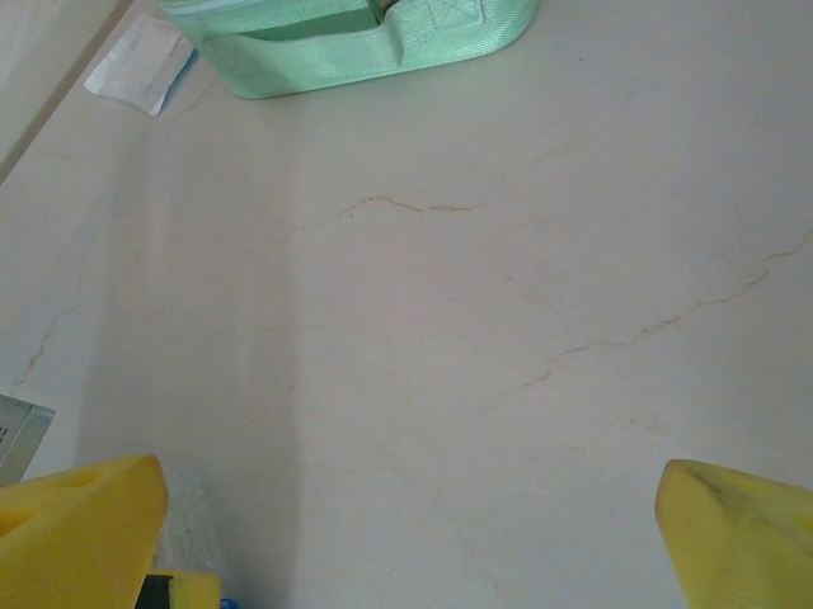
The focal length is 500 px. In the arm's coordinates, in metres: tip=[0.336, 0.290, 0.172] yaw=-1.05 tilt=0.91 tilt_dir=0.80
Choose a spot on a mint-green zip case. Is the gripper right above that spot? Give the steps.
Mint-green zip case: at (272, 47)
Spot straight below the gripper: (519, 501)
Offset right in the picture ~ -0.132 m
Offset up in the picture ~ 0.277 m
Picture right, in the arm's axes = (cos(yaw), sin(yaw)) = (cos(-1.05), sin(-1.05)) = (0.498, -0.867)
Picture up, in the arm's axes = (-sin(yaw), cos(yaw)) = (0.867, 0.498)
Move = offset right * picture right + offset up * picture up = -0.132 * (0.498, -0.867) + 0.277 * (0.867, 0.498) = (0.174, 0.252) m
Goal = tip + move = (0.336, 0.290) + (0.174, 0.252) = (0.510, 0.542) m
Distance to move = sqrt(0.174**2 + 0.252**2) = 0.306 m
Lined up (within 0.02 m)? 0.306 >= 0.02, so no
